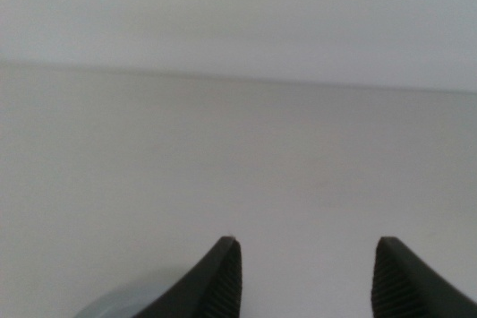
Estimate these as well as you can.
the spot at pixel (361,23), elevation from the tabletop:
106 millimeters
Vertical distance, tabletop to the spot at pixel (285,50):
63 millimeters
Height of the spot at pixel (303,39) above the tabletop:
83 millimeters
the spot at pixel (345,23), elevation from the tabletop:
106 millimeters
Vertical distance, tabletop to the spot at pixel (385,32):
93 millimeters
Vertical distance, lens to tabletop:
420 millimeters
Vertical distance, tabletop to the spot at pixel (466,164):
0 millimeters
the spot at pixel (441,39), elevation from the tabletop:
83 millimeters
